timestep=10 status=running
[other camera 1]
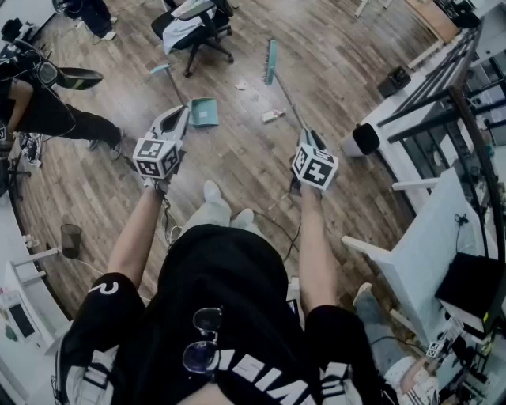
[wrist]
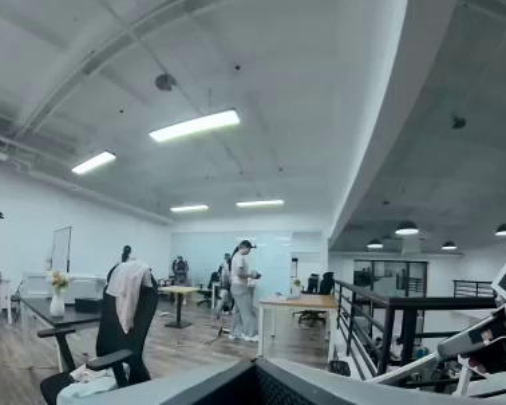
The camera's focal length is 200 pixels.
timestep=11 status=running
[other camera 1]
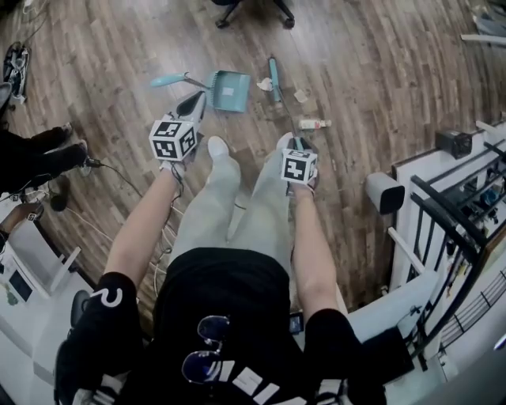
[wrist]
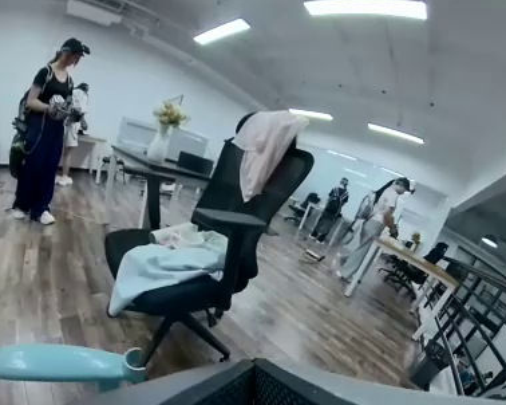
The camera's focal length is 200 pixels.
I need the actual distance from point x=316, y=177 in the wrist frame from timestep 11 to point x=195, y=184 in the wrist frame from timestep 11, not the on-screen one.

16.9 feet

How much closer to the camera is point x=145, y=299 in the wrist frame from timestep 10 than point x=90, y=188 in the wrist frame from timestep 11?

5.5 feet

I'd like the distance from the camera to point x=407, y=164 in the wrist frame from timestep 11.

14.2 feet

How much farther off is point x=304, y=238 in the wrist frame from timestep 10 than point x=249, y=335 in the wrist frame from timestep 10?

9.2 feet

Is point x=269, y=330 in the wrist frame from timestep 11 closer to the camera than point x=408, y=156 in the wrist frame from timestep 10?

yes

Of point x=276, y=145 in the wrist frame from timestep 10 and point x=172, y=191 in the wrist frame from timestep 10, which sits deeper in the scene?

point x=172, y=191 in the wrist frame from timestep 10

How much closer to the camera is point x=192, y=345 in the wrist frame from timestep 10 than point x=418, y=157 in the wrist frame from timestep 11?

6.1 feet

